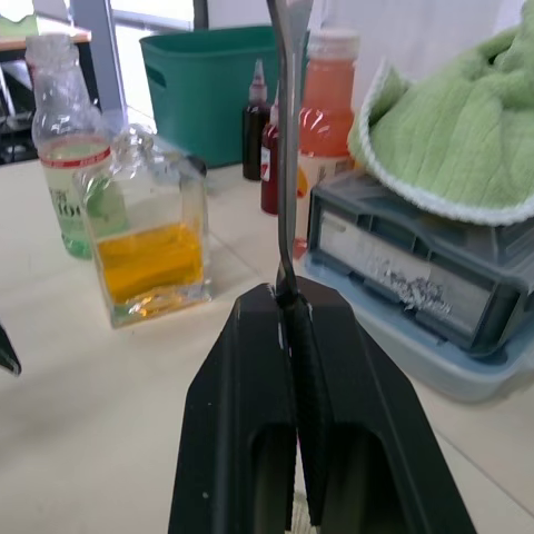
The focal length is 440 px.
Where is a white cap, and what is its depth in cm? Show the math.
Pixel: (329, 43)
Endpoints: (333, 28), (333, 59)
Size in the image = 59 - 28 = 31 px
True size: about 2.3 cm
Distance = focal length * true size / size in the image = 440 * 2.3 / 31 = 32.6 cm
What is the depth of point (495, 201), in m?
0.258
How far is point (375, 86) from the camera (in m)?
0.310
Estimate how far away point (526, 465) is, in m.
0.254
